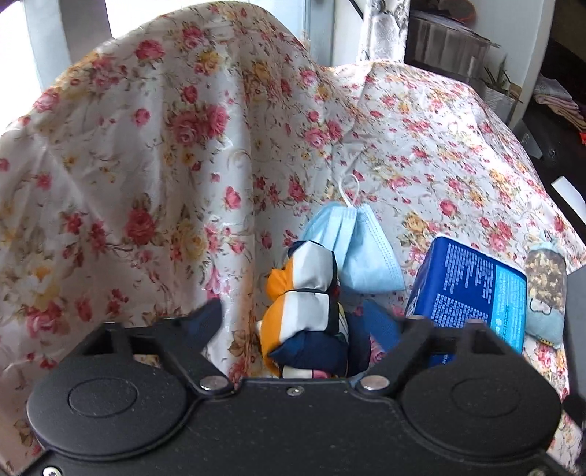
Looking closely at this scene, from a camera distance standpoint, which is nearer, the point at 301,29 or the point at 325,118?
the point at 325,118

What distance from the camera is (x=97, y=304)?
0.13 meters

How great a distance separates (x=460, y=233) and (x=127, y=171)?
1.007 ft

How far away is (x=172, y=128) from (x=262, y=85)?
0.13 meters

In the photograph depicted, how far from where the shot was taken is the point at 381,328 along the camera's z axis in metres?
0.11

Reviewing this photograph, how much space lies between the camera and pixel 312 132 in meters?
0.30

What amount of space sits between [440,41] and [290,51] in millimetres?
566

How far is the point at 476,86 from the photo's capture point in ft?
2.45

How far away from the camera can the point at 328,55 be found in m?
1.04

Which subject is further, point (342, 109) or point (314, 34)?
point (314, 34)

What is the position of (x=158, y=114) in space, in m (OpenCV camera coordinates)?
(-0.092, -0.084, 0.154)

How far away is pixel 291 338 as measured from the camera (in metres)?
0.13

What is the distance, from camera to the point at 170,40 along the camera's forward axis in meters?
0.16

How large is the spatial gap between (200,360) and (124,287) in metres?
0.11

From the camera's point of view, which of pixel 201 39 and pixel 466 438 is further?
pixel 201 39

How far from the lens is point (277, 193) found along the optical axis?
25.4 centimetres

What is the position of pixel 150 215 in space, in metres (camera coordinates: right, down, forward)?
(-0.092, -0.015, 0.156)
